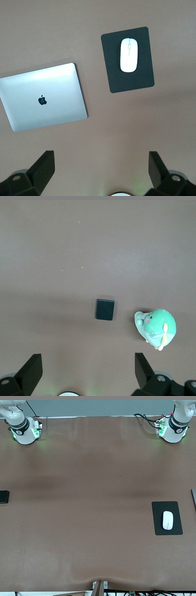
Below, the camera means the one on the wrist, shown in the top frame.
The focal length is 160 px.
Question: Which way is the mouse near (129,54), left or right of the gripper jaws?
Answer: right

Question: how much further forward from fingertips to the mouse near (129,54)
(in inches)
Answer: approx. 15.5 in

